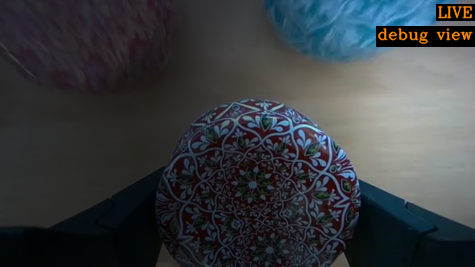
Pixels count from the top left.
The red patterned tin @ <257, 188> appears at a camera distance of 7.4 centimeters.
